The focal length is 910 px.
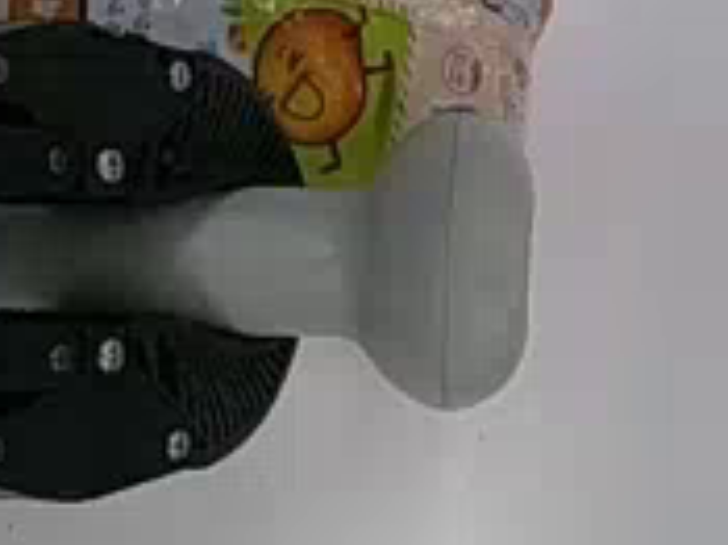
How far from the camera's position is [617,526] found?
422 millimetres

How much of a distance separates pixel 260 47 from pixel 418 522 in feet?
0.67

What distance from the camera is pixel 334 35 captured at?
0.26m

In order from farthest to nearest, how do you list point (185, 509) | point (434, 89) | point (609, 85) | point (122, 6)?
1. point (609, 85)
2. point (185, 509)
3. point (434, 89)
4. point (122, 6)

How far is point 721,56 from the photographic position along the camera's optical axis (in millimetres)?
420

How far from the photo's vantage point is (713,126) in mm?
423

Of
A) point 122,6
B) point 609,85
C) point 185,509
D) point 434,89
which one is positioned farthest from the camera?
point 609,85

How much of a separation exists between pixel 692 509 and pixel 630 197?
17.1 centimetres

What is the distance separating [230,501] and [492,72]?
17.2 centimetres

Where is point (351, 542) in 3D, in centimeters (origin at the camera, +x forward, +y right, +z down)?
(35.5, -0.3, 10.3)

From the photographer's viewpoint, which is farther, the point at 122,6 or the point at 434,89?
the point at 434,89

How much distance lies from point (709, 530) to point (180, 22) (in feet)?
1.22

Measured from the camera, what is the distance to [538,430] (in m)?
0.39

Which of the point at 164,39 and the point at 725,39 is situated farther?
the point at 725,39

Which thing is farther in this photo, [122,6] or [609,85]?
[609,85]

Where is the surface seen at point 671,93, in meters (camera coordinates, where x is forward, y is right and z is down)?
(0.408, 0.145, -0.085)

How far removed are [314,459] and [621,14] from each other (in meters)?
0.23

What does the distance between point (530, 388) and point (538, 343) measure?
0.066ft

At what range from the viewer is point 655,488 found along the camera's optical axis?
0.43m

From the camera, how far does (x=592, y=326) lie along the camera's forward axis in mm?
400

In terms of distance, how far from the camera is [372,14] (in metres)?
0.26

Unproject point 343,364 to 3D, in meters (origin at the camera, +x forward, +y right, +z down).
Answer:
(0.344, -0.006, 0.034)

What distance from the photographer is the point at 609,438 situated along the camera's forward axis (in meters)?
0.41
